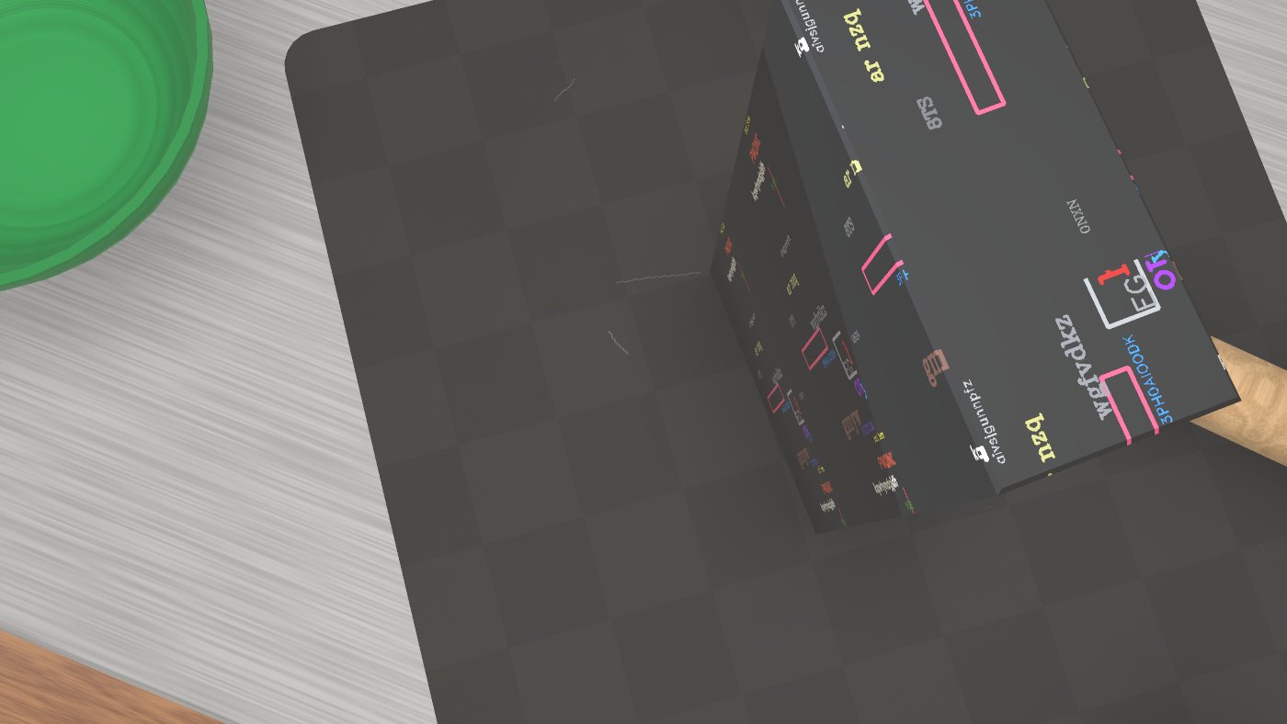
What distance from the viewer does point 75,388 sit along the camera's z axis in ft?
1.088

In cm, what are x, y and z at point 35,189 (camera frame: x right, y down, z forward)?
(-18.9, -5.4, 33.9)

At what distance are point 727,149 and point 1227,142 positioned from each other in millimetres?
159

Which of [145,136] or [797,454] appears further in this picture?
[145,136]

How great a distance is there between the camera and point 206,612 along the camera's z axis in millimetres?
319

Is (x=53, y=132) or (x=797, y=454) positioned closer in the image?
(x=797, y=454)

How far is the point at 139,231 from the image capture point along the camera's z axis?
1.119ft

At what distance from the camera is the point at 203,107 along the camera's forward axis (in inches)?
12.16

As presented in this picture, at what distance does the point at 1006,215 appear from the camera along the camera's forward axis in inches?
6.55

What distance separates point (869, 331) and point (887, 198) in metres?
0.033

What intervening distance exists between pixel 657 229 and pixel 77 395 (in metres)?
0.184

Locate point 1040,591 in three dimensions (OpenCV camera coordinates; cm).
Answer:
(11.7, 6.7, 32.1)

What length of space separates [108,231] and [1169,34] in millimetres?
330

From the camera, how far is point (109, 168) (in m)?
0.340

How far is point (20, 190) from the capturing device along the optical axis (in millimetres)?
339

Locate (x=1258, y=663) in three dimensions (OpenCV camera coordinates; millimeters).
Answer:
(179, 88, 317)

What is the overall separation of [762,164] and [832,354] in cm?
4.2

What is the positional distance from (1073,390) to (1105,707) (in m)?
0.194

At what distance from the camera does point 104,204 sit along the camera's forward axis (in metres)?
0.337

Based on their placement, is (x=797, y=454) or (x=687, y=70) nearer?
(x=797, y=454)

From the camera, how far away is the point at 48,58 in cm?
34.8
